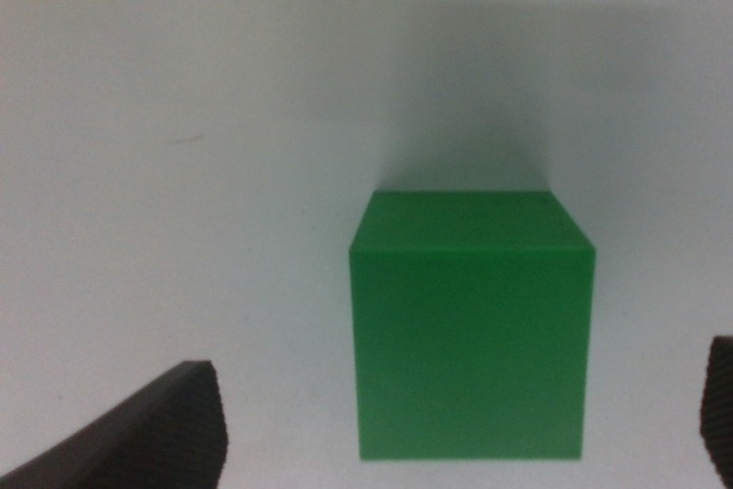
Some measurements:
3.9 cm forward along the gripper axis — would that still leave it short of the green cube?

No.

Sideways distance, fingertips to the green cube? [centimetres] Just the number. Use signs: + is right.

+0.3

